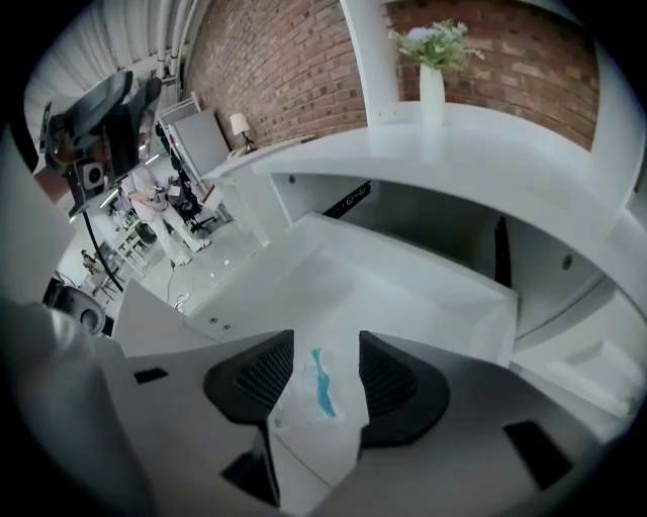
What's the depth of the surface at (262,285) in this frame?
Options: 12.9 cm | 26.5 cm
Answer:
26.5 cm
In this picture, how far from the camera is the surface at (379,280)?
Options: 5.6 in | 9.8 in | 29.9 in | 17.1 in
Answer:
9.8 in
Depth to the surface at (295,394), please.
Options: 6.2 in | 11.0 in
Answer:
6.2 in
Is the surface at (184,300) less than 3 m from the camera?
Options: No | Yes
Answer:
Yes
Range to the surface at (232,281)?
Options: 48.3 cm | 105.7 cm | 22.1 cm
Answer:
22.1 cm
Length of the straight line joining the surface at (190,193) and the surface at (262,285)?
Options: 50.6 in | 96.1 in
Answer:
96.1 in
